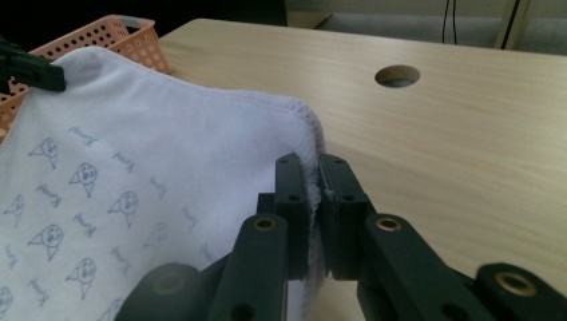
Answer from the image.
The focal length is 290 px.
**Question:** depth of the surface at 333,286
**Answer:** 18.9 cm

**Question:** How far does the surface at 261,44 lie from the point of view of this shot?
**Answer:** 49.2 cm

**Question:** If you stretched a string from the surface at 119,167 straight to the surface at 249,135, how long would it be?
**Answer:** 10.9 cm

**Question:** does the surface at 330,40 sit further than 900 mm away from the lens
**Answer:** no

